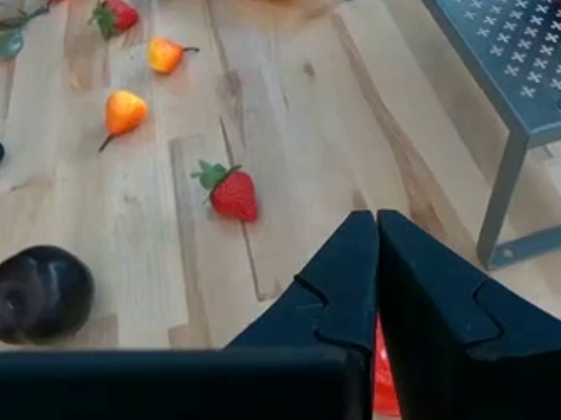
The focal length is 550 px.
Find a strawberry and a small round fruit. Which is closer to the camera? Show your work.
Strawberry: pixel (229, 183), depth ≈ 37.7 cm
Small round fruit: pixel (39, 286), depth ≈ 30.6 cm
Compare the depths: 30.6 < 37.7
Closer: small round fruit
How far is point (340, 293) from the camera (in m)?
0.07
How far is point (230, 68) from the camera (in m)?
0.49
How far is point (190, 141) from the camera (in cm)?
43.4
